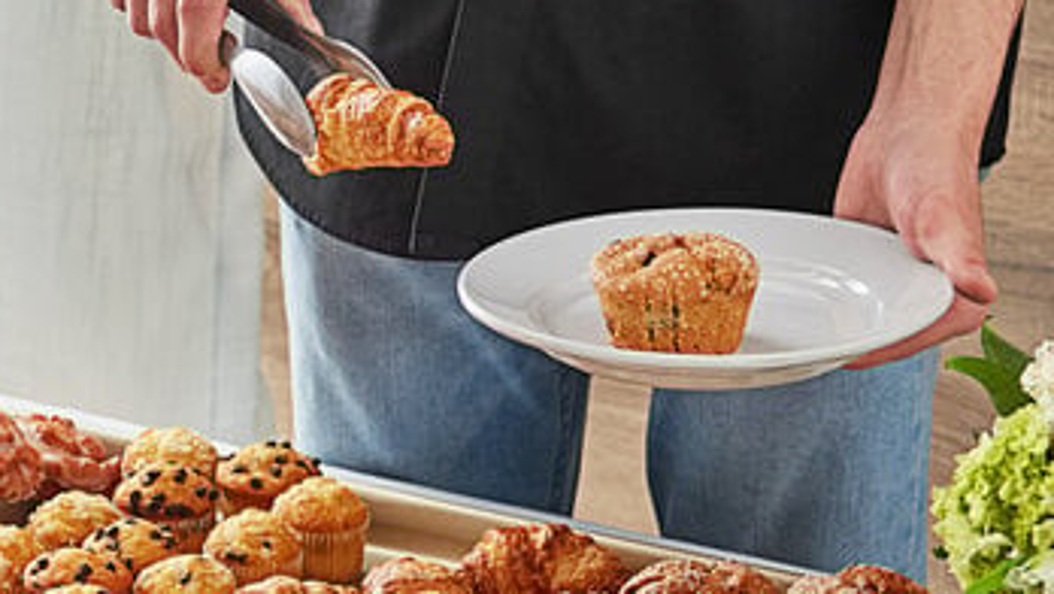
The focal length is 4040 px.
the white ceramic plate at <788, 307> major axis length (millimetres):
229
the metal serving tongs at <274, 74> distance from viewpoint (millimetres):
1869
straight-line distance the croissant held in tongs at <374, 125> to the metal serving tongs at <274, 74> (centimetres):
6
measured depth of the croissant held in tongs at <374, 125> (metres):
1.85
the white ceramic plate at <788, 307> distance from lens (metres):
1.89
